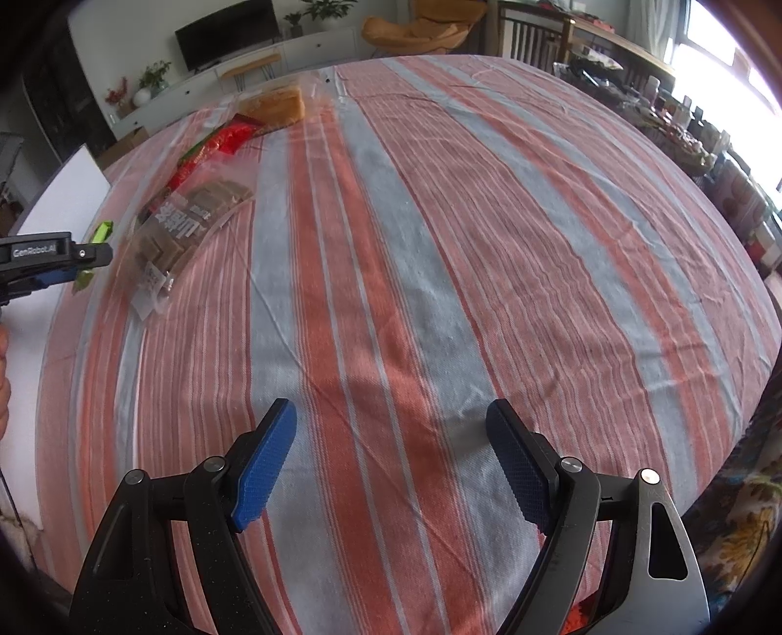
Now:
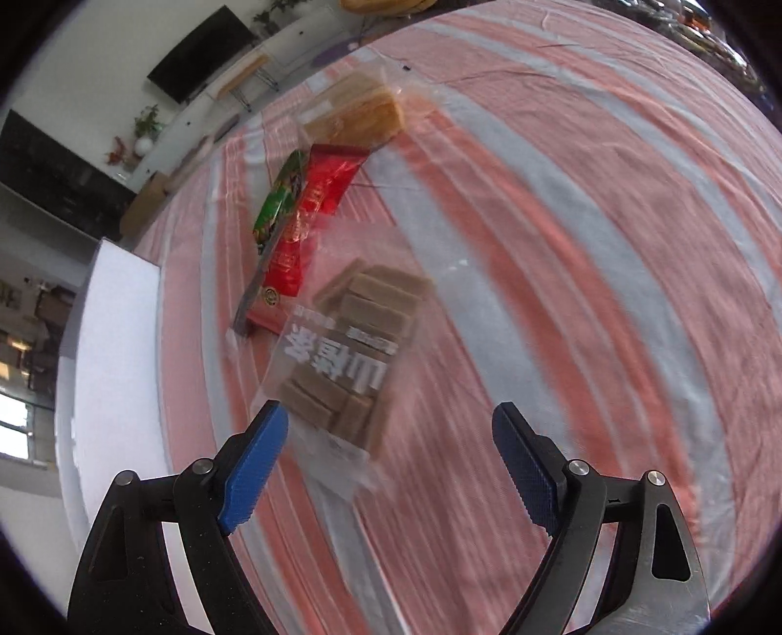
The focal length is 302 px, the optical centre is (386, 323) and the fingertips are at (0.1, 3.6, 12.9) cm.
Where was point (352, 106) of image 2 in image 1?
[270, 94]
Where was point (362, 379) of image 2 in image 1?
[183, 231]
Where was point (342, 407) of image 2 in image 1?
[166, 247]
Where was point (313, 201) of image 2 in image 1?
[215, 143]
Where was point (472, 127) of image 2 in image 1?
[345, 122]
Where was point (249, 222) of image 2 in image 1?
[181, 157]
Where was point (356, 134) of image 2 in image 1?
[266, 114]
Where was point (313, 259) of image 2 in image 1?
[198, 172]
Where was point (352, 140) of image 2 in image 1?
[262, 118]
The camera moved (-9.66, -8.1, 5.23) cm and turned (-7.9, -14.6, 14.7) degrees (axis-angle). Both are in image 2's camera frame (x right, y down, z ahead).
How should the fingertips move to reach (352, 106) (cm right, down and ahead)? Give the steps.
In image 1: (270, 94)
Lens distortion: too large to triangulate
Estimated depth ≈ 16.9 cm
Right of the camera ≈ -2.4 cm
Down from the camera ≈ -15.1 cm
Offset = (right, down, depth) - fingertips = (-2.4, -15.1, 16.9) - (0.1, 3.6, 12.9) = (-2.5, -18.7, 4.0) cm
If I closed now, would that point be between the fingertips? no
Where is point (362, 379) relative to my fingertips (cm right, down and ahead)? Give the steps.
In image 1: (183, 231)
Lens distortion: large, but it has little effect on this depth
Corrected for the turn = (183, 231) rotated by (7.9, 14.6, -14.7) degrees = (255, 241)
Shift in y = 241 - 379 = -138 px
Pixels from centre = 241 - 323 = -82 px
Depth = (focal length * move down - pixels from centre * move ahead) / shift = (302 * (-8.1) - (-82) * 5.23) / (-138) = (-2446.2 - (-428.86)) / (-138) = -2017.34 / (-138) = 14.6 cm
Right of the camera = (x - centre x) * depth / focal length = (362 - 386) * 14.6 / 302 = -1.2 cm
Down from the camera = (y - centre y) * depth / focal length = (379 - 323) * 14.6 / 302 = 2.7 cm
Offset = (right, down, depth) - fingertips = (-1.2, 2.7, 14.6) - (0.1, 3.6, 12.9) = (-1.3, -0.9, 1.7) cm
If I closed now, would that point be between the fingertips? no
